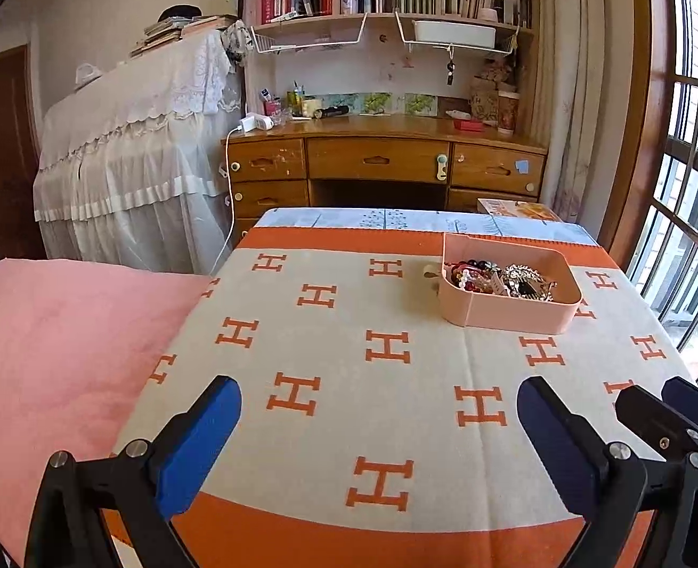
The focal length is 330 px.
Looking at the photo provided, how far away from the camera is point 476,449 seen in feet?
0.76

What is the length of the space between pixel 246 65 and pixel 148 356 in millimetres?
1211

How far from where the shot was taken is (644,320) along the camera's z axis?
0.32m

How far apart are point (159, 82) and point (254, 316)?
1.33m

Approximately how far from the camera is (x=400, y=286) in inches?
16.53

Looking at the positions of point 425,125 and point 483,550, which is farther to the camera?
point 425,125

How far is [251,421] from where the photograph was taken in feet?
0.89

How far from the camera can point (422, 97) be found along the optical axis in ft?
4.38

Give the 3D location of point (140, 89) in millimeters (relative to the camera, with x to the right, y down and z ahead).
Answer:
(-958, -860, 1059)

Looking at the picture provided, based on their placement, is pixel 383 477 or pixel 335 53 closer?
pixel 383 477

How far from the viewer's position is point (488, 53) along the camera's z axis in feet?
3.61

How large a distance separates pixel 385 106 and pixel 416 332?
1.38 metres

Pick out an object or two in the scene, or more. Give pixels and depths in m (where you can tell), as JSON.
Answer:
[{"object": "wooden desk", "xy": [383, 159], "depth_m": 1.042}, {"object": "pink blanket", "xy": [58, 351]}, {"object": "H-patterned cloth", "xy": [357, 309], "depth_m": 0.389}, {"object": "pink tray", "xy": [506, 317], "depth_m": 0.332}]

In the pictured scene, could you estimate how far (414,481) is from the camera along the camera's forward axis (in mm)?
217

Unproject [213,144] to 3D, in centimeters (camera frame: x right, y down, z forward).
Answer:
(-56.1, -56.6, 117.7)

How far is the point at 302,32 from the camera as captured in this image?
1.17m

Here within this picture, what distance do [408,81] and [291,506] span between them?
1.59m

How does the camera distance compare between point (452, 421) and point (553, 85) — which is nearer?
point (452, 421)
